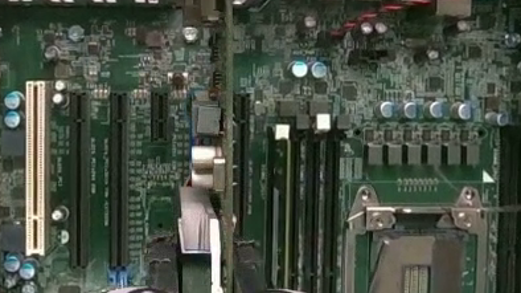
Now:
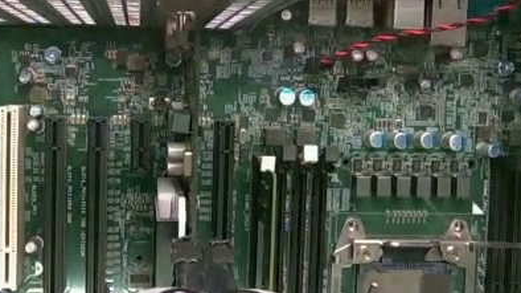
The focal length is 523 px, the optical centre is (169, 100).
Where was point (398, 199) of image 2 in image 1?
[409, 167]
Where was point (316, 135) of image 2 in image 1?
[328, 106]
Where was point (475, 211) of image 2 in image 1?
[485, 179]
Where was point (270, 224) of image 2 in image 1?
[285, 191]
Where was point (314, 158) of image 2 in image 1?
[326, 126]
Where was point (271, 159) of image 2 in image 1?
[285, 128]
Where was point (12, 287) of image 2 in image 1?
[40, 253]
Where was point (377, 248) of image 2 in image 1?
[389, 215]
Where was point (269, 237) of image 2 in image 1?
[284, 205]
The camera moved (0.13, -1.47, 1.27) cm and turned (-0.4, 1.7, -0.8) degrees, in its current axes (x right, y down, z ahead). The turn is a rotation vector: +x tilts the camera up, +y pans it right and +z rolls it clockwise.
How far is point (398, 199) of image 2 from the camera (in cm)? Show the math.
Match in image 1: (409, 167)
Lens distortion: small
Corrected for the turn = (409, 167) rotated by (0.4, -1.7, 0.8) degrees = (389, 166)
Disparity in y = 166 - 199 = -33 px
Pixels from centre = 166 - 100 = 66 px
Depth = (focal length * move down - pixels from centre * move ahead) / disparity = (523 * (-1.47) - 66 * 1.27) / (-33) = (-768.81 - 83.82) / (-33) = -852.63 / (-33) = 25.8 cm
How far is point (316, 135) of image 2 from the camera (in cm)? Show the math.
Match in image 1: (328, 106)
Lens distortion: small
Corrected for the turn = (328, 106) rotated by (0.4, -1.7, 0.8) degrees = (311, 104)
Disparity in y = 104 - 135 = -31 px
Pixels from centre = 104 - 100 = 4 px
Depth = (focal length * move down - pixels from centre * move ahead) / disparity = (523 * (-1.47) - 4 * 1.27) / (-31) = (-768.81 - 5.08) / (-31) = -773.89 / (-31) = 25.0 cm
